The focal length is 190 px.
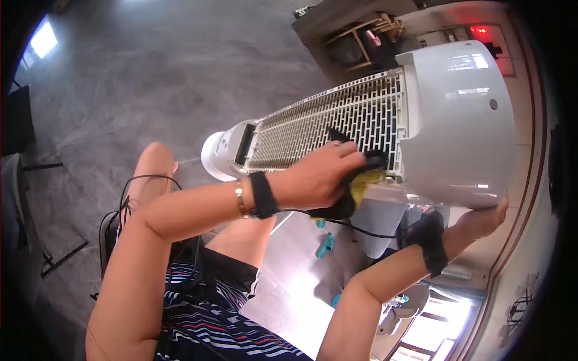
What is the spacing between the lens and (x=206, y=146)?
90.1cm

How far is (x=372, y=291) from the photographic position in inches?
9.64

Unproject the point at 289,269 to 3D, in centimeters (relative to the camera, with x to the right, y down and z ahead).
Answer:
(6.9, 72.3, 125.1)

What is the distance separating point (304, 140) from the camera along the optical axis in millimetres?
387

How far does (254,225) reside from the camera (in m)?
0.527

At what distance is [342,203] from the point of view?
0.251 meters

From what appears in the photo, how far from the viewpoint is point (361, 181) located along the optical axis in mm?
220

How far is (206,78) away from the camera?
880 millimetres

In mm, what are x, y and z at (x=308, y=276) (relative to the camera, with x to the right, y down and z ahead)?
(230, 865, 1356)

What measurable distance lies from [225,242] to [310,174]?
37.0cm

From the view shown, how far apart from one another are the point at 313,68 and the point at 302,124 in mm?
1186

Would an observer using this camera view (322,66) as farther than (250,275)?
Yes

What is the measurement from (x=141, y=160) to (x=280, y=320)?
1.530m

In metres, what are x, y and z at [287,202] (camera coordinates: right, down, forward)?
(0.008, 0.037, 0.227)

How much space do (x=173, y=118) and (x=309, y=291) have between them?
1.641m

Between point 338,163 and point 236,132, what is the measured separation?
0.464 meters

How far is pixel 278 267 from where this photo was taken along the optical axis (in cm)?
119.8

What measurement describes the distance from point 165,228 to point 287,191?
17.2cm

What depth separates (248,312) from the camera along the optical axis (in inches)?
43.09
